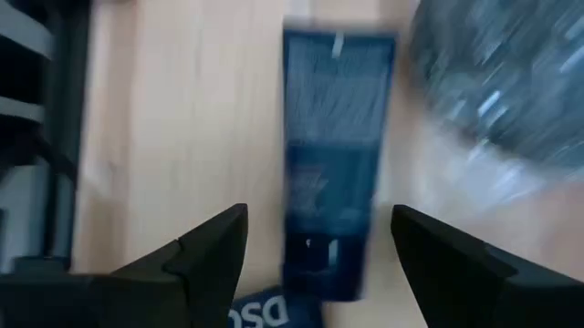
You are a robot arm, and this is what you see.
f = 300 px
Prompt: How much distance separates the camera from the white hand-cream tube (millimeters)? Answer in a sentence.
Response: This photo doesn't show any white hand-cream tube.

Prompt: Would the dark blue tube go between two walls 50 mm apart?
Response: Yes

